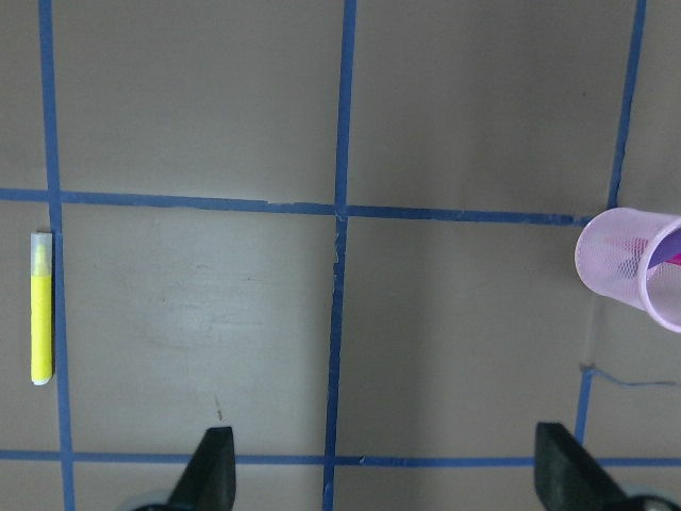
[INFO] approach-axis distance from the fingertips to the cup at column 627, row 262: 228 mm.
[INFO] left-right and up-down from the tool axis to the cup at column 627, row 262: 210 mm to the right and 29 mm up.
